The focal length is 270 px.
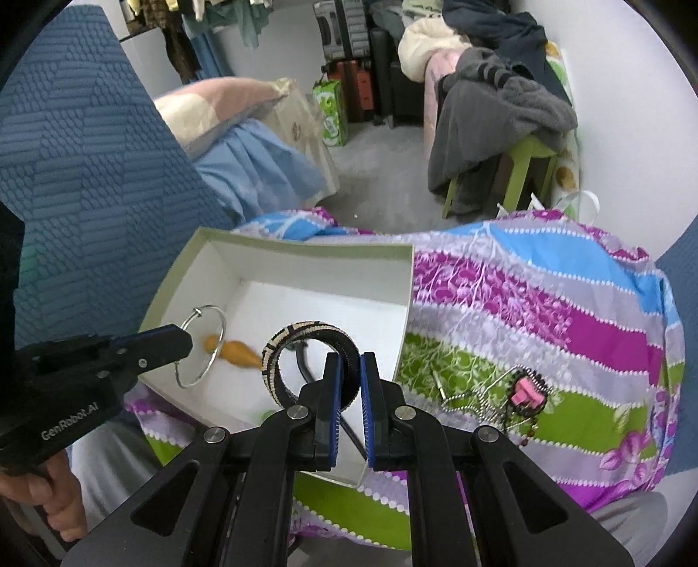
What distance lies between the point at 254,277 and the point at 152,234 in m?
0.149

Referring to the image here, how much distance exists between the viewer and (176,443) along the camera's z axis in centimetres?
18.4

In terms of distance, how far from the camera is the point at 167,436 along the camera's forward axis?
18.3cm

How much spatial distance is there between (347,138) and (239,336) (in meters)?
1.349

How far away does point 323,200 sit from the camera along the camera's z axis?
106.2 centimetres

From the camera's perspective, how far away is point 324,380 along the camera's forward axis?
97 millimetres

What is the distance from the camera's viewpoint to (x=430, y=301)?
294 millimetres

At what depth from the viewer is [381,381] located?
0.099 metres

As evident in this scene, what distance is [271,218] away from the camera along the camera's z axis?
35.8 cm

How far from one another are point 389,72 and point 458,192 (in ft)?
2.707

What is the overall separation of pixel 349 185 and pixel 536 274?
958mm

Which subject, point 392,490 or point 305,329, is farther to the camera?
point 392,490

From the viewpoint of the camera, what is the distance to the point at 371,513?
18.7 cm

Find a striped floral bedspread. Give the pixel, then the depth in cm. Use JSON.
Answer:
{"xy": [545, 305], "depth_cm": 26.3}

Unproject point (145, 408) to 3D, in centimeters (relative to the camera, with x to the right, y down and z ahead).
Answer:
(-19.2, 11.1, 18.3)

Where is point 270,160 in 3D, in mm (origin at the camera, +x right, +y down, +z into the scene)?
(-152, -257, 469)

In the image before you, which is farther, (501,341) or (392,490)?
(501,341)

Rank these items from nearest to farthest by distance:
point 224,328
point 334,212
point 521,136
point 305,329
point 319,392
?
1. point 319,392
2. point 305,329
3. point 224,328
4. point 521,136
5. point 334,212

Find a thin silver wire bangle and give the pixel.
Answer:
[205, 345]

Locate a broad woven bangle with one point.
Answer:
(314,362)
